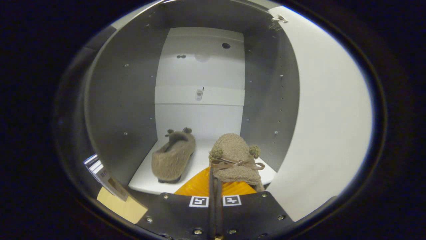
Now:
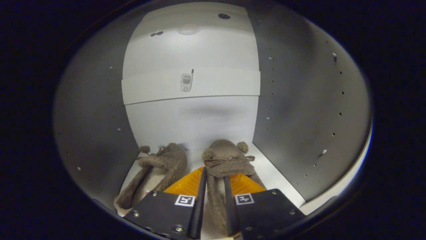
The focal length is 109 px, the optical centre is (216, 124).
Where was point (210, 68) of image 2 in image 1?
[214, 87]
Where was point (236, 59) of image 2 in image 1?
[230, 81]
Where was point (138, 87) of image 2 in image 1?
[167, 94]
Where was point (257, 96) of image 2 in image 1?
[242, 106]
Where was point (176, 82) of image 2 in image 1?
[192, 94]
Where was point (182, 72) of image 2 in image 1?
[197, 88]
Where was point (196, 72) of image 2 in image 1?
[205, 89]
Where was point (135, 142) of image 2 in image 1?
[156, 131]
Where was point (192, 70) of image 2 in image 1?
[203, 88]
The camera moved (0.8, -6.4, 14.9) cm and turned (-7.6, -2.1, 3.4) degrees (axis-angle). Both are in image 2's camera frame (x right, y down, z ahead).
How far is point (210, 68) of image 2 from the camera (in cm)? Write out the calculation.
Same point in image 1: (214, 87)
Lens distortion: too large to triangulate
Depth by eye ≈ 21.9 cm
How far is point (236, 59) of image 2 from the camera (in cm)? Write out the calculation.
Same point in image 1: (230, 81)
Lens distortion: too large to triangulate
Depth by eye ≈ 21.8 cm
